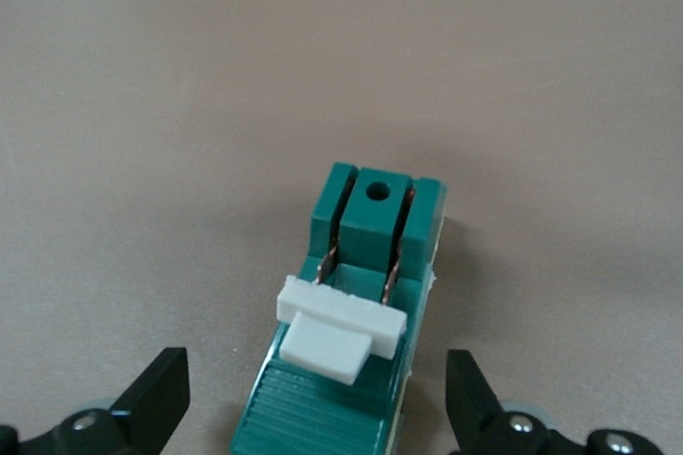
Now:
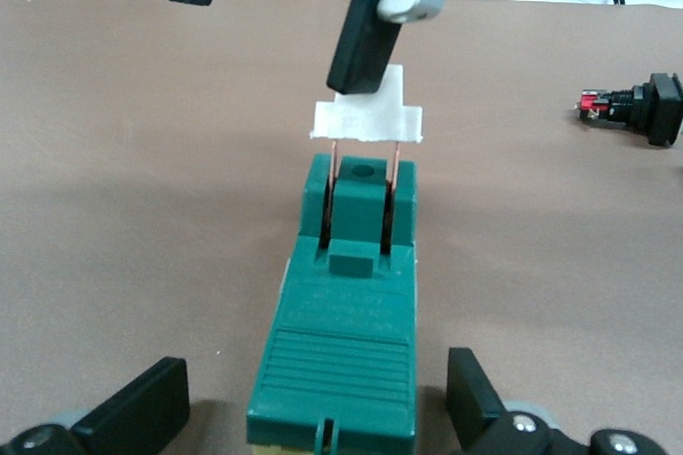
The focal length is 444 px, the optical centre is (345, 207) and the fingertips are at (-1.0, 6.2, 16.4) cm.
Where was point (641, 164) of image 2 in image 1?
out of view
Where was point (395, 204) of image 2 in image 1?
[402, 239]
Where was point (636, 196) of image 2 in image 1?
out of view
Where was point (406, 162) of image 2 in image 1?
[430, 180]
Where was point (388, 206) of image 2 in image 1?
[401, 231]
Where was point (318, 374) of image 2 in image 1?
[295, 420]
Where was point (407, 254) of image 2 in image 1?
[411, 287]
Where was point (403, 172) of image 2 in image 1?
[424, 194]
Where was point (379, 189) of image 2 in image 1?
[389, 221]
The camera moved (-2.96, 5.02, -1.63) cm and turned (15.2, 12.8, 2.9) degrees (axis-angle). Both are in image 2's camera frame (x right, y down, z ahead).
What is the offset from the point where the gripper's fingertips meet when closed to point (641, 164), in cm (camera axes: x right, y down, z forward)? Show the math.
In image 1: out of view, so can't triangulate
Depth by eye ≈ 27.7 cm
Right of the camera ≈ 18.7 cm
Down from the camera ≈ -2.7 cm
From the fingertips = (right, down, depth) - fingertips = (18.7, -2.7, 27.7) - (-1.0, 6.2, 16.4) = (19.7, -8.9, 11.3) cm
Is that point where the fingertips would close? no
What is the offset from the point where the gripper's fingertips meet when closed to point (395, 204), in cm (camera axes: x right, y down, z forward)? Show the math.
In image 1: (402, 239)
Lens distortion: small
Without the rotation = (402, 239) rotated by (-15.2, -12.8, -2.9) degrees = (307, 362)
Disparity in y = 362 - 204 = 158 px
Pixels from centre = 362 - 207 = 155 px
Depth = (focal length · move down - pixels from centre · move ahead) / disparity = (444 · 5.02 - 155 · (-1.63)) / 158 = (2228.88 - (-252.65)) / 158 = 2481.53 / 158 = 15.7 cm
Right of the camera = (x - centre x) · depth / focal length = (395 - 345) · 15.7 / 444 = 1.8 cm
Down from the camera = (y - centre y) · depth / focal length = (204 - 207) · 15.7 / 444 = -0.1 cm
From the fingertips = (right, down, depth) - fingertips = (1.8, -0.1, 15.7) - (-1.0, 6.2, 16.4) = (2.8, -6.3, -0.7) cm
Is that point where the fingertips would close? no
